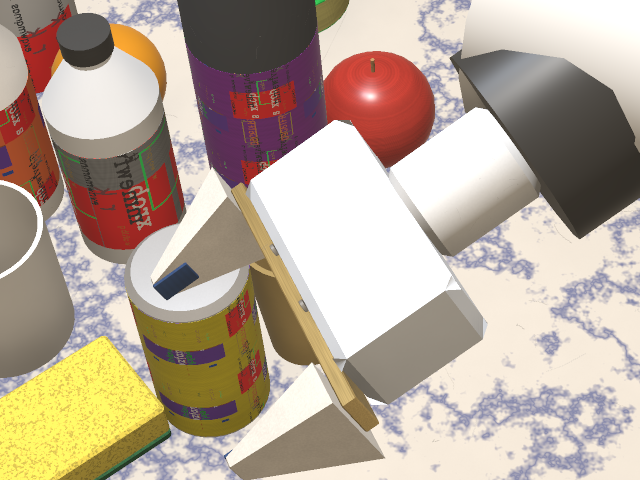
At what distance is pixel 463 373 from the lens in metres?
0.884

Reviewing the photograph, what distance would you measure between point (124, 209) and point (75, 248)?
69 mm

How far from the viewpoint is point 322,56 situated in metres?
1.054

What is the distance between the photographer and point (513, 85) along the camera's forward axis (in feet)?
1.727

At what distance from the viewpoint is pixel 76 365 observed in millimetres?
870

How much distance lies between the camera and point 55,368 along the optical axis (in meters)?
0.870

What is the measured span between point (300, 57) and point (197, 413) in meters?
0.206

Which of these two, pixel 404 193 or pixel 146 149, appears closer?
pixel 404 193

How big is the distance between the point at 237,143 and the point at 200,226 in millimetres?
288

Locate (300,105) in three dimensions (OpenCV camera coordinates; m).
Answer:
(-0.011, -0.077, 0.872)

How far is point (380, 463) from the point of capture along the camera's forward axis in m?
0.851

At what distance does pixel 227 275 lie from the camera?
2.583 ft

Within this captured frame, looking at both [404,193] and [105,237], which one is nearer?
[404,193]

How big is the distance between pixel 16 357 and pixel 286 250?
0.369m

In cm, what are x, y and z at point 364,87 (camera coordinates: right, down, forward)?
(2.7, -9.4, 93.8)

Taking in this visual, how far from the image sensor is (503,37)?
532 mm

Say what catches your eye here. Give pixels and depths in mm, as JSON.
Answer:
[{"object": "bottle", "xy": [111, 140], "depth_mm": 864}]

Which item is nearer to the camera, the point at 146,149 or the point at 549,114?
the point at 549,114
